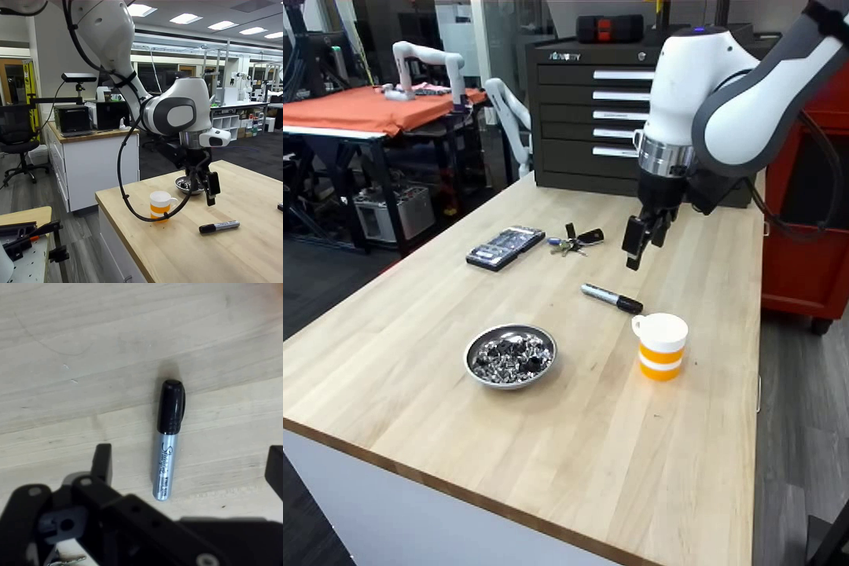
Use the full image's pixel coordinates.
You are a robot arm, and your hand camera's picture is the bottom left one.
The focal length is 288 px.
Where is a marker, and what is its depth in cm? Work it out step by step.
Pixel: (168, 443)
Opposite edges: (155, 438), (177, 441)
Span in pixels = sqrt((177 - 155)**2 + (441 - 438)**2) = 22 px
Real span ~ 2.2 cm
Depth = focal length * real span / span in pixels = 288 * 2.2 / 22 = 28.8 cm
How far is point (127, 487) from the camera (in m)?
0.341
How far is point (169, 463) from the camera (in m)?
0.299
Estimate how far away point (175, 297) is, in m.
0.238
